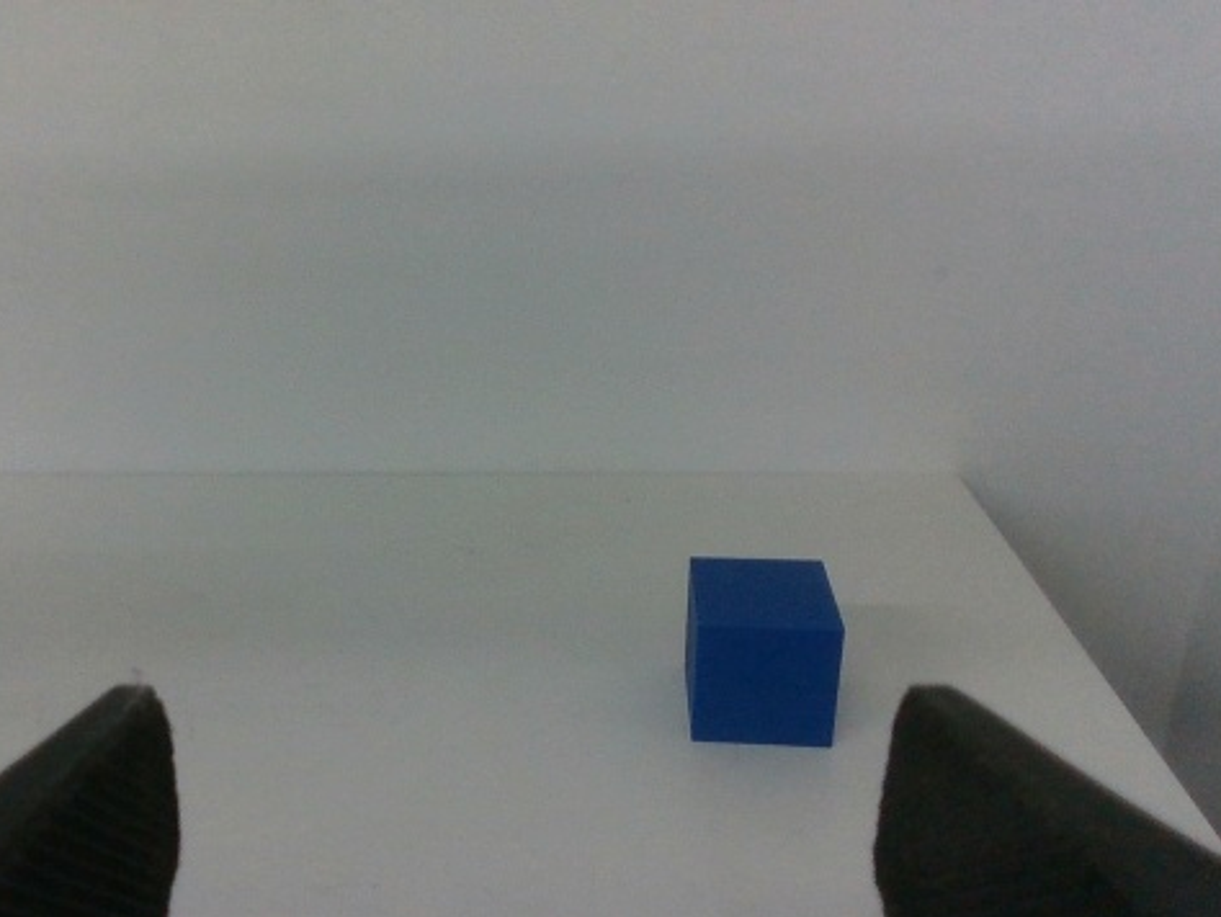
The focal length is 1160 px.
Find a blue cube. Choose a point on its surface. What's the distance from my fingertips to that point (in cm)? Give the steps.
Where the fingertips would meet: pixel (521, 783), depth ≈ 11.9 cm
Blue cube: pixel (766, 627), depth ≈ 40.8 cm
Ahead = object depth − fingertip depth = 40.8 − 11.9 = 28.9 cm
Right of the fingertips ≈ 10.4 cm
Down from the fingertips ≈ 2.3 cm
Straight-line distance = √(ahead² + right² + down²) = √(28.9² + 10.4² + 2.3²) = 30.8 cm
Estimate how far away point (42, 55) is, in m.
0.597
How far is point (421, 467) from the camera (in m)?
0.671
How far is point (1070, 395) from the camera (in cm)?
62.4
